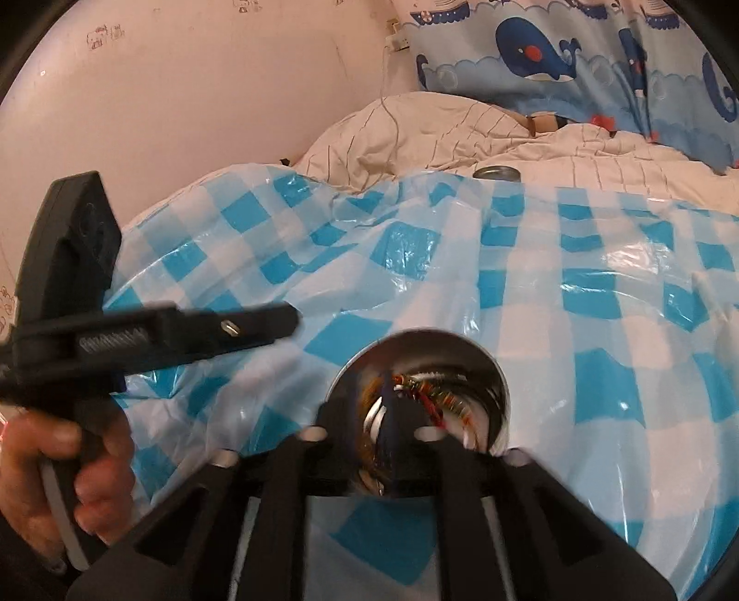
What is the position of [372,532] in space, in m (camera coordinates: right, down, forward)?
(0.001, 0.125, 0.125)

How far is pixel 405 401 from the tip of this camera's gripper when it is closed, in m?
0.027

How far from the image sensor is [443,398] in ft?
0.523

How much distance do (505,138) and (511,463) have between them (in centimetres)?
84.4

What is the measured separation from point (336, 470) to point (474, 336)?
166mm

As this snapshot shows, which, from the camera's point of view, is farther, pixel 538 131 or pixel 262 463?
pixel 538 131

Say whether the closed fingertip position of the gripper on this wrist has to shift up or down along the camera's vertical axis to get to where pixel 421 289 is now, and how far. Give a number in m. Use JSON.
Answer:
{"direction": "up", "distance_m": 0.055}

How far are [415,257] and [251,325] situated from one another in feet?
0.611

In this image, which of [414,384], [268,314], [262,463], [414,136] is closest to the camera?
[262,463]

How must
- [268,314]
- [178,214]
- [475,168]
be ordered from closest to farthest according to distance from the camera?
[268,314], [178,214], [475,168]

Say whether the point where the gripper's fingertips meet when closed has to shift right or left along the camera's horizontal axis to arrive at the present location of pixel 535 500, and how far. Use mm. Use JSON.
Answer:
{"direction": "right", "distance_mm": 41}

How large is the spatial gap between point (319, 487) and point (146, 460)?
0.800ft

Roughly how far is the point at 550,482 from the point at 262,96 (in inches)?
40.09

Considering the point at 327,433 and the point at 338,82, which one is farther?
the point at 338,82

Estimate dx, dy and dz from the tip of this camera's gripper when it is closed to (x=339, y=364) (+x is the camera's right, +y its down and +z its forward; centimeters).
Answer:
(-2.5, 0.5, 8.6)

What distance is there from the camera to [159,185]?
52.1cm

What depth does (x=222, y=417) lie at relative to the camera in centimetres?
21.1

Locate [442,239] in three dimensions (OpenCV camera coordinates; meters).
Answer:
(0.072, -0.071, 0.272)

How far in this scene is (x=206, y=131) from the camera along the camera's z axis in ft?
1.876

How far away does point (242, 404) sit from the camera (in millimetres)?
216

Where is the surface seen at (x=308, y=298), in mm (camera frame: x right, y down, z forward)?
(-56, -11, 254)

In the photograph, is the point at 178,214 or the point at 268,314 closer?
the point at 268,314

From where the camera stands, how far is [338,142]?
24.00 inches

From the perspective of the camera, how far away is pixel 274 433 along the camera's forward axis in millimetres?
195

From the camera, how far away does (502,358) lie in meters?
0.184

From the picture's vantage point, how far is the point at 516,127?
2.024 ft

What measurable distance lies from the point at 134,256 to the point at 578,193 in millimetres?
676
